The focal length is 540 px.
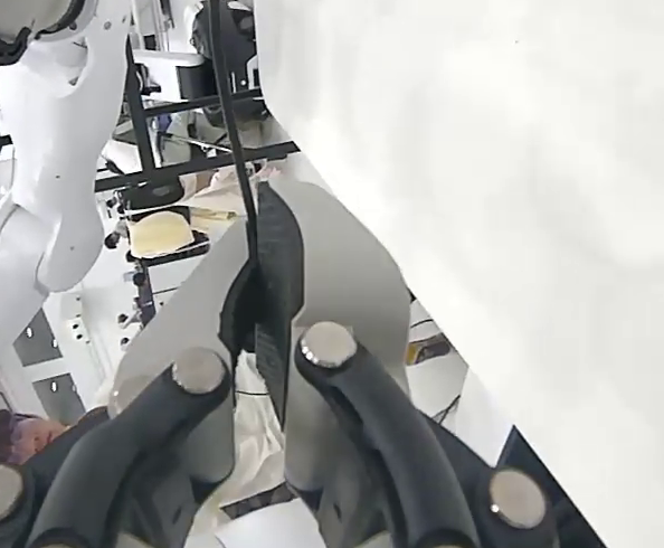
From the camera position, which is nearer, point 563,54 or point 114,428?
point 114,428

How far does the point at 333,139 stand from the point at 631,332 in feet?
0.95

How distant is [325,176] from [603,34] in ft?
1.05

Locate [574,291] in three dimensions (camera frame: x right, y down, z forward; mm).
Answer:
(92, 7, 221)

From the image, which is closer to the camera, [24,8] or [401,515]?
[401,515]

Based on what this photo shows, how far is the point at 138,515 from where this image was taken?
2.90 inches

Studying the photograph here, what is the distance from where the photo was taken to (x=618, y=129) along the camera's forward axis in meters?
0.18

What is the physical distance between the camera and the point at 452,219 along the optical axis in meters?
0.30

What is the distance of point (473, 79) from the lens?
0.787ft

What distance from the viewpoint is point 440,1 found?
0.24 meters

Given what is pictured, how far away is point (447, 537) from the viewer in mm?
68

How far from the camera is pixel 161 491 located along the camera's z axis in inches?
3.06

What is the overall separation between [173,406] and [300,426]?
0.02m

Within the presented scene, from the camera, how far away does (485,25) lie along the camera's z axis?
219 mm

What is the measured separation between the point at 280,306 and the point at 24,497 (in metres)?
0.05

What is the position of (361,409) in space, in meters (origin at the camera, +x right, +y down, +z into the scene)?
(0.003, 0.019, 0.078)

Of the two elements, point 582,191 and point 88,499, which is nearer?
point 88,499
